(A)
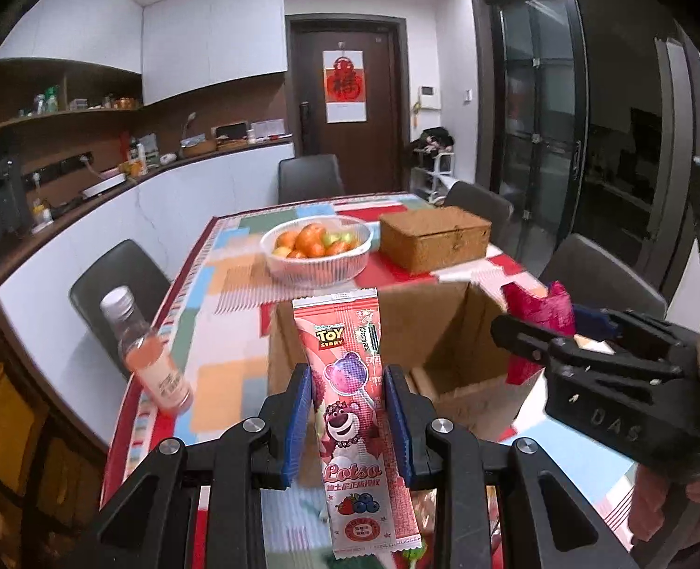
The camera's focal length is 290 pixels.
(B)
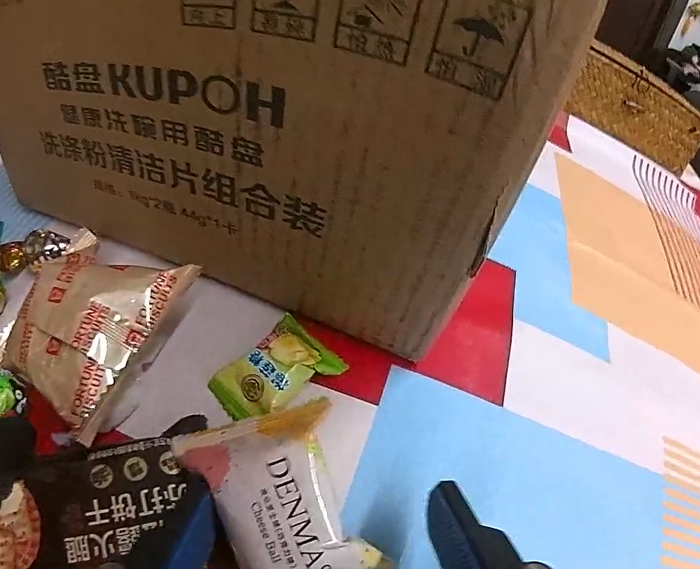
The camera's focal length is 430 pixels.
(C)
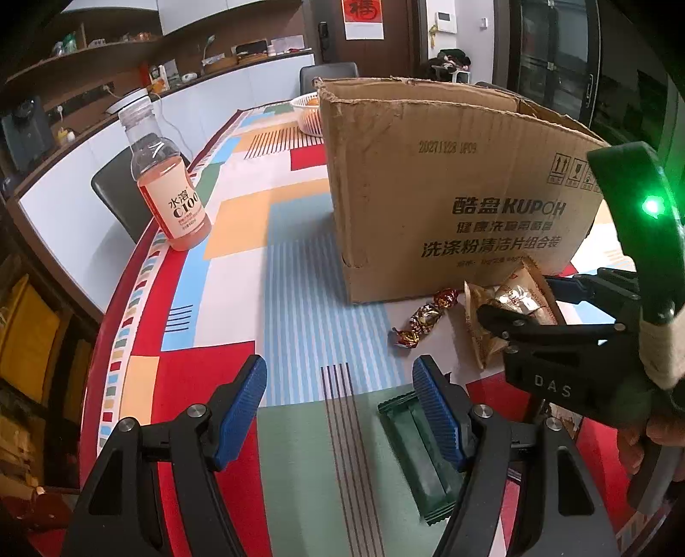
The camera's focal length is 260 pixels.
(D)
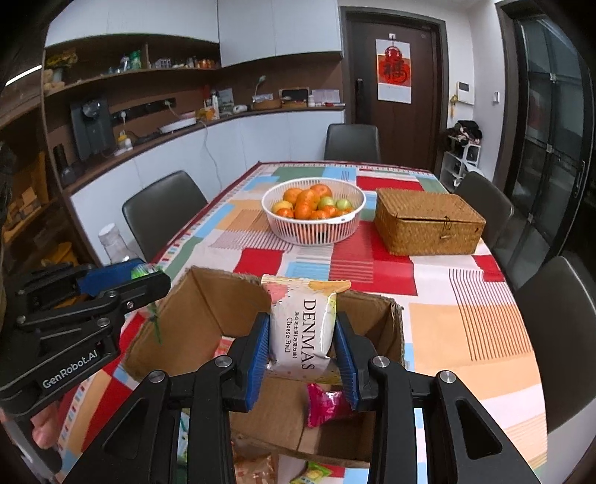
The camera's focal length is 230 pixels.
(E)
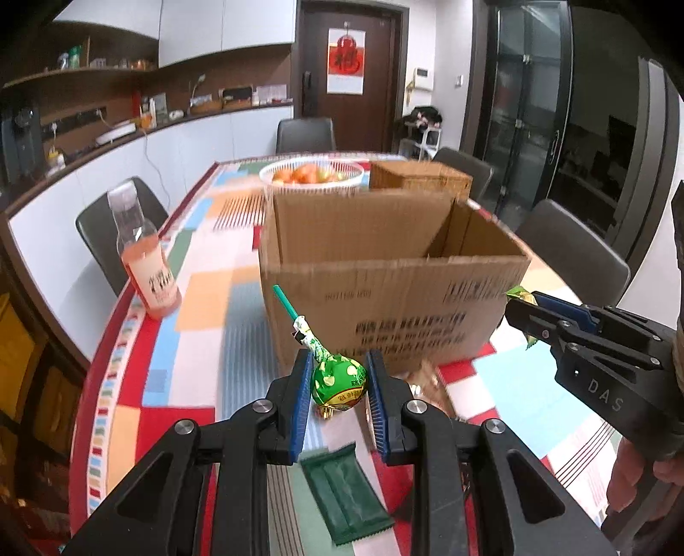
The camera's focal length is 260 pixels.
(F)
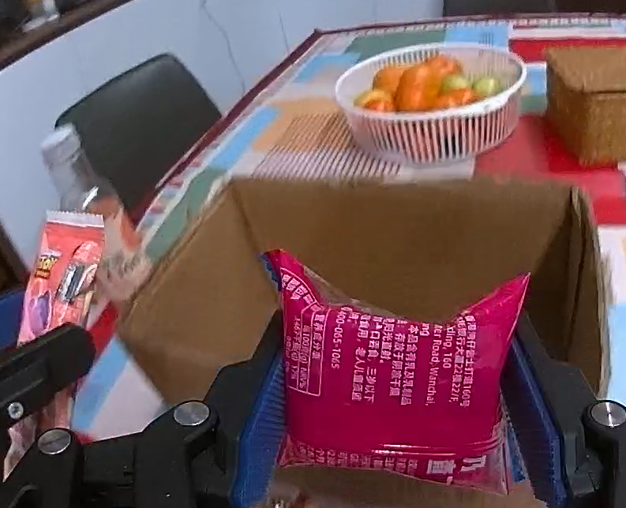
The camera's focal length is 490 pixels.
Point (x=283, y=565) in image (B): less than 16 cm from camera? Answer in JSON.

{"answer": true}

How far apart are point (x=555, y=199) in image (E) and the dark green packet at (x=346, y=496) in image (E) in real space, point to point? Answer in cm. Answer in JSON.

{"answer_cm": 171.1}

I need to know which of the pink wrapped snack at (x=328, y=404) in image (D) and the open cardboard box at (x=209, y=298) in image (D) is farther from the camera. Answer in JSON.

{"answer": "open cardboard box"}

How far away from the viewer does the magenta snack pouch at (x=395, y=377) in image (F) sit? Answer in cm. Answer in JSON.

{"answer_cm": 9.6}

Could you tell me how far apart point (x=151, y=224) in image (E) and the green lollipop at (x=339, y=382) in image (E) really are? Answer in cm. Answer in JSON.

{"answer_cm": 32.7}

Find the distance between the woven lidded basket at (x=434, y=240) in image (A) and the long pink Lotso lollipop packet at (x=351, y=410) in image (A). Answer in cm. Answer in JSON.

{"answer_cm": 54.0}

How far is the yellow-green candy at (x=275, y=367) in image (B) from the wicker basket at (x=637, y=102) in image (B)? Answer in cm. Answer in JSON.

{"answer_cm": 50.5}

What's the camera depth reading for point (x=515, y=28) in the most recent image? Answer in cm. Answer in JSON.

{"answer_cm": 91.0}

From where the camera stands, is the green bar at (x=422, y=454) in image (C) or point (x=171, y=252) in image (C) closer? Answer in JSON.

{"answer": "green bar at (x=422, y=454) in image (C)"}

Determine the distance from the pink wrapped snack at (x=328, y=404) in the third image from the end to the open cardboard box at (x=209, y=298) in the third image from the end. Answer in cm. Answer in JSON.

{"answer_cm": 19.6}

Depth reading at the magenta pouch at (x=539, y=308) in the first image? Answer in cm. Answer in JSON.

{"answer_cm": 12.8}

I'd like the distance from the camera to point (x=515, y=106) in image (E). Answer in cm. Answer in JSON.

{"answer_cm": 110.6}

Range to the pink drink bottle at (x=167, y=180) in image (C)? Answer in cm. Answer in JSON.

{"answer_cm": 22.0}

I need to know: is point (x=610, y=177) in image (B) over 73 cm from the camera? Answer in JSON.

{"answer": false}

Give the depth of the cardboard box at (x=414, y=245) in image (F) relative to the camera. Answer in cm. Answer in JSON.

{"answer_cm": 30.9}

